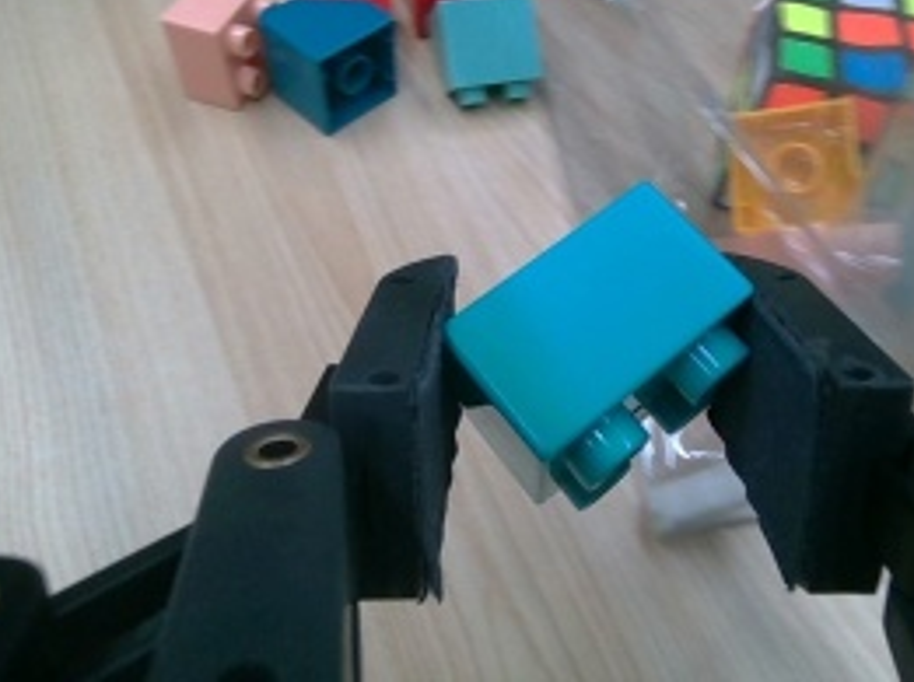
please estimate depth for the teal toy brick near 590,323
In m, please. Answer: 0.087
depth from camera for the orange brick near 793,162
In m, please. Answer: 0.199
Give me the width of the orange brick near 793,162, please. In m, please. Answer: 0.033
